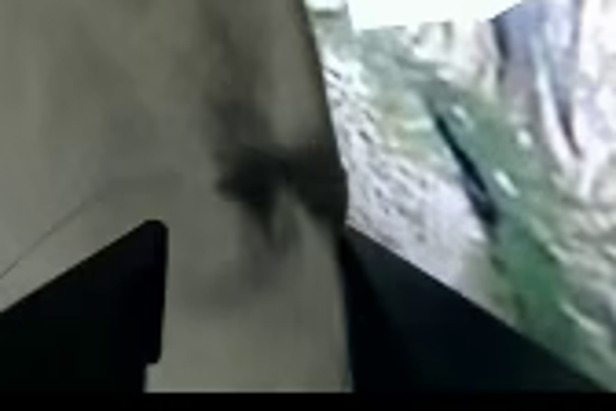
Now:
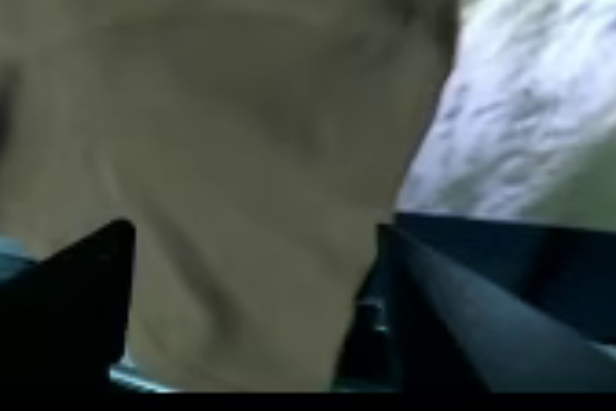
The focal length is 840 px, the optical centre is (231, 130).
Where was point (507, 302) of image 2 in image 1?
on the gripper
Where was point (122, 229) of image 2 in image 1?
on the gripper
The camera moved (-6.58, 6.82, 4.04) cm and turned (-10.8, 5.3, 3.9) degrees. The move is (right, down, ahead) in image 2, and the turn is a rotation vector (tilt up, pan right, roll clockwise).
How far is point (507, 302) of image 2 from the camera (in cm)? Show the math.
Same point in image 1: it moves with the camera, so can't triangulate
Depth ≈ 15.1 cm
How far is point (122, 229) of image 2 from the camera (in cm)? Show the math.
Same point in image 1: it moves with the camera, so can't triangulate
Depth ≈ 18.7 cm
